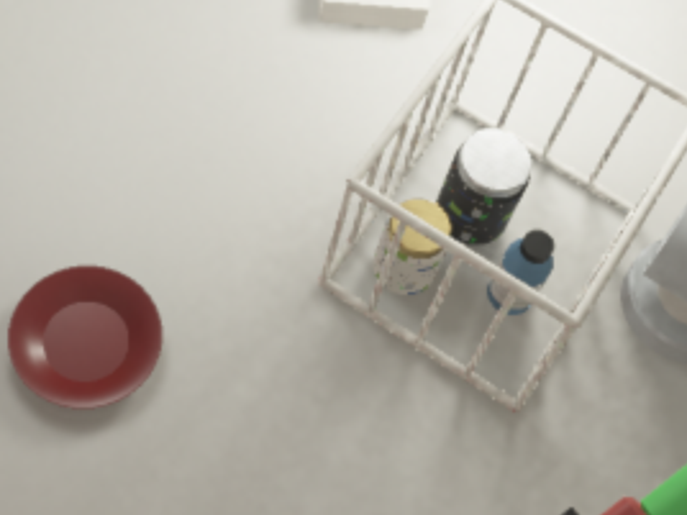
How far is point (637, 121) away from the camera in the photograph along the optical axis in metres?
1.528

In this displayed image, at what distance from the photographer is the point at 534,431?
1.356m

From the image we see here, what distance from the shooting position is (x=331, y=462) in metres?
1.315

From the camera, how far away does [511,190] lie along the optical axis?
1337 millimetres

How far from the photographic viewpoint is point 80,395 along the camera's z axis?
4.247 feet

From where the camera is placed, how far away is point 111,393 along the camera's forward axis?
1298mm
